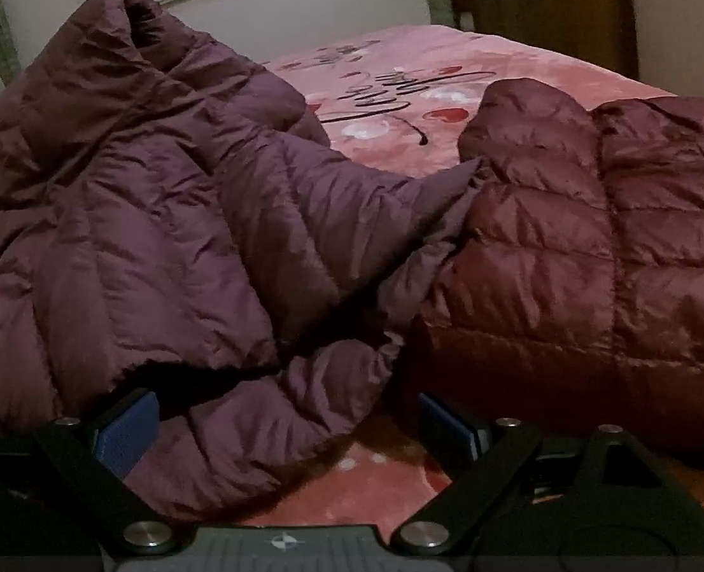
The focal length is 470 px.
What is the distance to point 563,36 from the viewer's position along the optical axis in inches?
54.83

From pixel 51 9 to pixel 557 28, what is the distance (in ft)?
7.729

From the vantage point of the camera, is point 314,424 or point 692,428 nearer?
point 692,428

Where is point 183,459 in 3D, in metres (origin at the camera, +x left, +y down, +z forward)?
(0.080, 0.083, 0.206)

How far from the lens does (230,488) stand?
0.198 m

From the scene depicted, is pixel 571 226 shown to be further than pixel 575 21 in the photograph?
No

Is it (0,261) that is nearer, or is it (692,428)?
(692,428)

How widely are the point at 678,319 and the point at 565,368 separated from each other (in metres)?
0.054

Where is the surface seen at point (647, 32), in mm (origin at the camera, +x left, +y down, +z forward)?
(-1034, -879, 1237)

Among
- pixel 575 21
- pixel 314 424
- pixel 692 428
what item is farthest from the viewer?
pixel 575 21

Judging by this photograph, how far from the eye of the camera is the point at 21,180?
0.261m

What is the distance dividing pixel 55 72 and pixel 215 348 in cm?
21.5

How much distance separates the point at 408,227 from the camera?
240 mm

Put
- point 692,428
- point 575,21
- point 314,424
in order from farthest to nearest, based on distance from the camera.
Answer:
point 575,21, point 314,424, point 692,428

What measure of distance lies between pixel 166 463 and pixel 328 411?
0.083 m

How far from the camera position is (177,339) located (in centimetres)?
21.1

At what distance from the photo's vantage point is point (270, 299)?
0.828 feet

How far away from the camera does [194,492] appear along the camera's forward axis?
0.640 feet

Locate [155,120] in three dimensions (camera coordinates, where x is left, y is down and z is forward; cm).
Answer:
(11.8, -10.3, 26.1)

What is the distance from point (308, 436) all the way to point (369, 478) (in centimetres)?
4.0

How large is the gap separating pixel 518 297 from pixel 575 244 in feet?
0.137

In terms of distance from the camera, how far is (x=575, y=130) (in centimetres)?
28.8

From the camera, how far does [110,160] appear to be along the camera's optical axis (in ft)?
0.802
